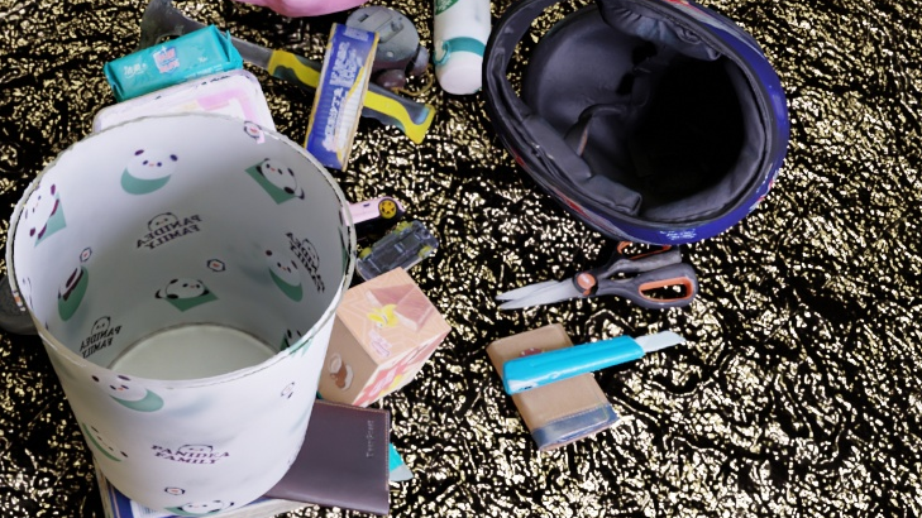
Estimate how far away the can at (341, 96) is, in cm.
118.7
